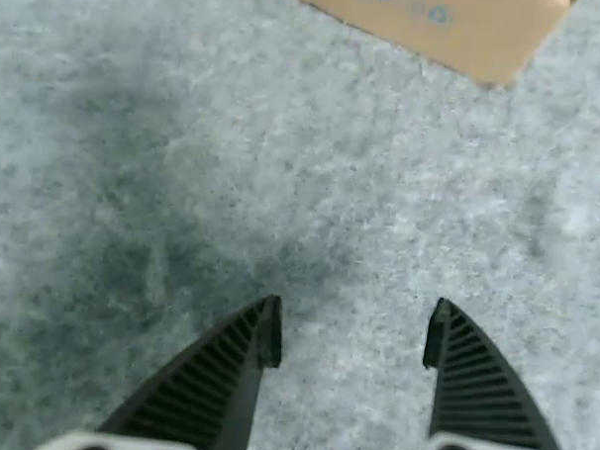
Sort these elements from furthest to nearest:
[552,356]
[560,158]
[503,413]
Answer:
[560,158] > [552,356] > [503,413]

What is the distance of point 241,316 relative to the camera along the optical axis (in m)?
0.115

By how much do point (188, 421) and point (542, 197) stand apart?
0.518 ft

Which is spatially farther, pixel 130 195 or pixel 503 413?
pixel 130 195

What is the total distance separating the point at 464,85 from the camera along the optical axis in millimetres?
191

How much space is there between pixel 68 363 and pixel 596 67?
0.805 feet

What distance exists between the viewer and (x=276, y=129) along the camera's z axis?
18.3 cm

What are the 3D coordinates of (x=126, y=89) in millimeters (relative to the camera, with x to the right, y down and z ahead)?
(-71, -56, 187)

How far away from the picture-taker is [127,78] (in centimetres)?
18.8

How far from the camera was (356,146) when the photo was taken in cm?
18.2

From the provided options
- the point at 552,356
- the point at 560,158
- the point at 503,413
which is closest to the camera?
the point at 503,413

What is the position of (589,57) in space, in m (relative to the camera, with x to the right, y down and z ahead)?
(0.130, -0.075, 0.197)

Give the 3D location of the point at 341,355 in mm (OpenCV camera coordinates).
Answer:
(15, 47, 160)

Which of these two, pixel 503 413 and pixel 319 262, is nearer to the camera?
pixel 503 413

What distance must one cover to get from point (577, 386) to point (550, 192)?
0.074 meters

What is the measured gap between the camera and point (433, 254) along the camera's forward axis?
0.170 metres

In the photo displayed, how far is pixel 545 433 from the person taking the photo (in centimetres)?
7.8

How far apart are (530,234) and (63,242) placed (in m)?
0.177

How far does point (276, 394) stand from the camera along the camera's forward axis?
0.511 feet

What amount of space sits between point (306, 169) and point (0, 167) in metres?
0.118

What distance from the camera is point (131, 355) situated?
0.520ft

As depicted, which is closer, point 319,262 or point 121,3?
point 319,262

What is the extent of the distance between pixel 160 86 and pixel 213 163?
0.041m
